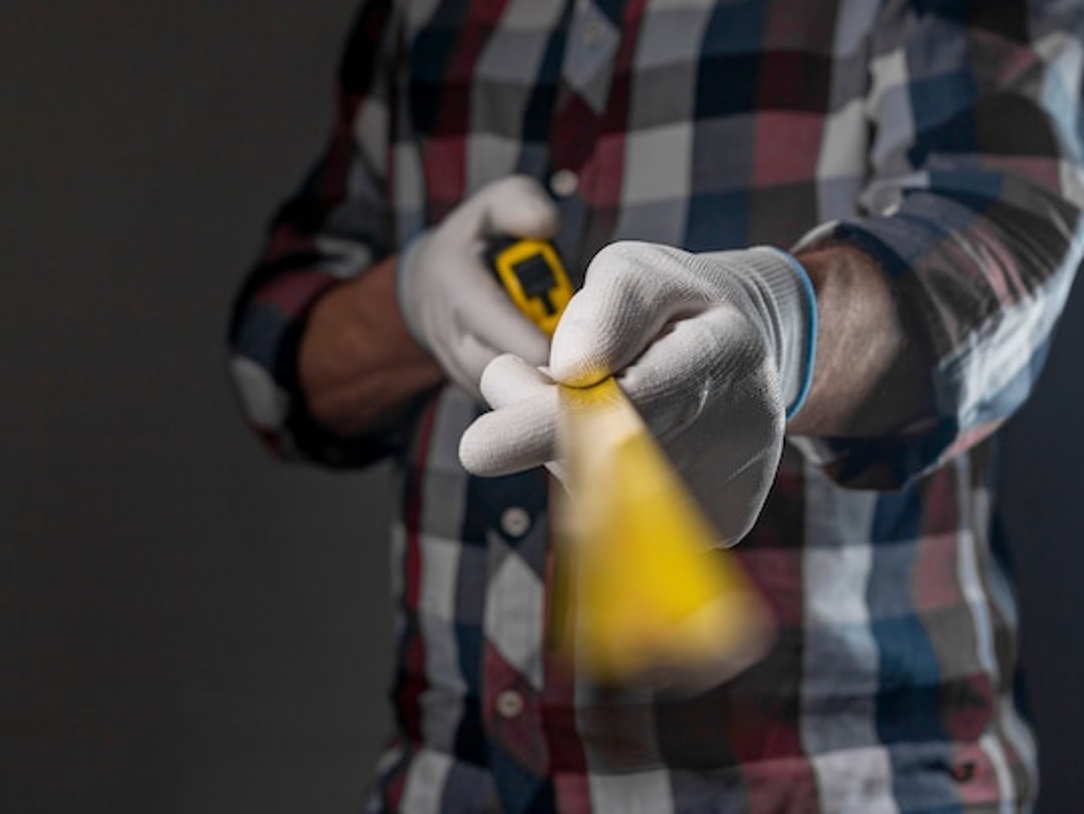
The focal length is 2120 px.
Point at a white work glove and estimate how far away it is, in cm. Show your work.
Location: (670, 367)
Endpoints: (465, 432), (810, 339)
Apparent size = sqrt((810 - 465)^2 + (432 - 339)^2) = 357 px
True size: about 15.0 cm
Depth = focal length * true size / apparent size = 2120 * 15.0 / 357 = 89.1 cm
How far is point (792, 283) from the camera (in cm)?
98.9
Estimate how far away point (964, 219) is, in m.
1.154
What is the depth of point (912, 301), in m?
1.105
